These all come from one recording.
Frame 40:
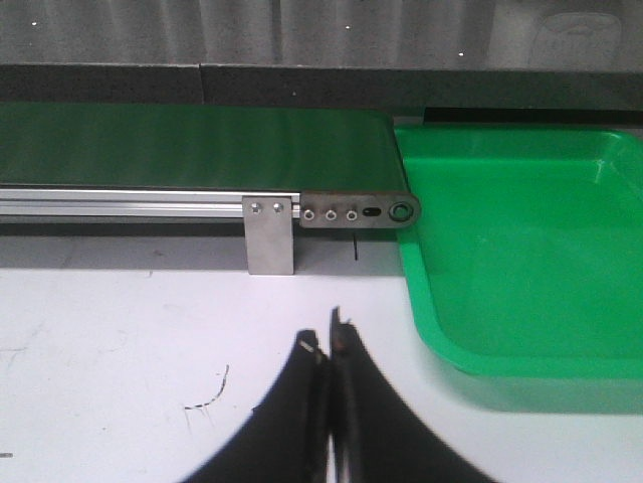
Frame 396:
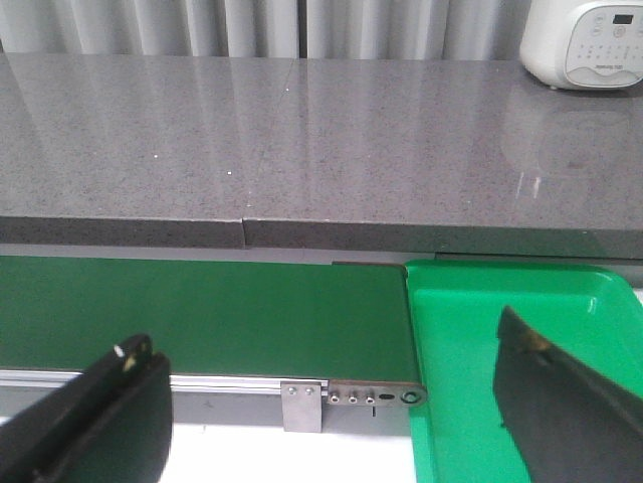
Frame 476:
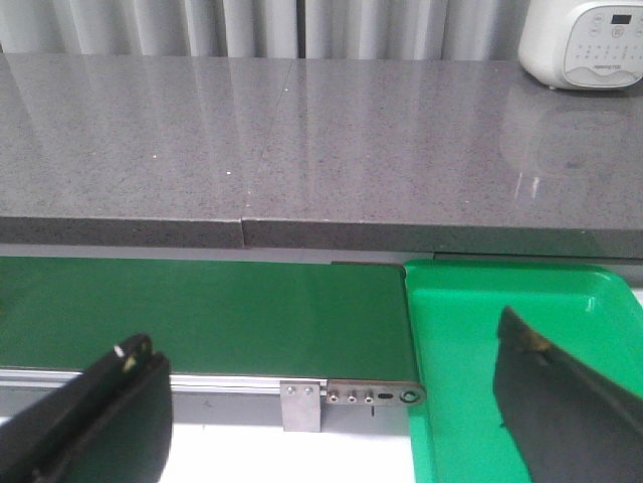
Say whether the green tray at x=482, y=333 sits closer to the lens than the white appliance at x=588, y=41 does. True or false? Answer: true
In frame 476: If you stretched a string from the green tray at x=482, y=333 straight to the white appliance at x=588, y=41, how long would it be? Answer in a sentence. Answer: The green tray at x=482, y=333 and the white appliance at x=588, y=41 sit about 55 cm from each other.
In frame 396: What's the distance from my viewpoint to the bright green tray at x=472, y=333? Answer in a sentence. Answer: In camera coordinates, the bright green tray at x=472, y=333 has a depth of 54 cm.
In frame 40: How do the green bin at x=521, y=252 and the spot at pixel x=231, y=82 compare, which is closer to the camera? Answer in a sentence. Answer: The green bin at x=521, y=252 and the spot at pixel x=231, y=82 differ in depth, and the closer of them is the green bin at x=521, y=252.
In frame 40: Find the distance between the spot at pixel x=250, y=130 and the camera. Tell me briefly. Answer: The spot at pixel x=250, y=130 sits 41 cm from the camera.
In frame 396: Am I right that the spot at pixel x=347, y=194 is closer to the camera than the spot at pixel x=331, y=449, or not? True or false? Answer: false
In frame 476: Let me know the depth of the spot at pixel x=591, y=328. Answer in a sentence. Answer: The range from the camera to the spot at pixel x=591, y=328 is 55 cm.
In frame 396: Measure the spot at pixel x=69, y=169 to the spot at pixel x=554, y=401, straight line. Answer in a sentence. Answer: The actual distance between the spot at pixel x=69, y=169 and the spot at pixel x=554, y=401 is close to 69 cm.
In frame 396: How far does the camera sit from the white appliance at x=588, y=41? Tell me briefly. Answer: The white appliance at x=588, y=41 sits 80 cm from the camera.
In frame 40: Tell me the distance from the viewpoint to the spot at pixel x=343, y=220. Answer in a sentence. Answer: The distance from the camera to the spot at pixel x=343, y=220 is 34 cm.
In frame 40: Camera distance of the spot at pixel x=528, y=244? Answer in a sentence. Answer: The z-distance from the camera to the spot at pixel x=528, y=244 is 40 cm.
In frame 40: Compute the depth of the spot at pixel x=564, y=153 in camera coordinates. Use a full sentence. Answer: The distance between the camera and the spot at pixel x=564, y=153 comes out to 52 cm.
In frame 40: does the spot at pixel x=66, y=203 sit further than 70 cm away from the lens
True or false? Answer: false
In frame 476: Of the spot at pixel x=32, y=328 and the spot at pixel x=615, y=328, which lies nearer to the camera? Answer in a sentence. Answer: The spot at pixel x=32, y=328 and the spot at pixel x=615, y=328 differ in depth, and the closer of them is the spot at pixel x=32, y=328.
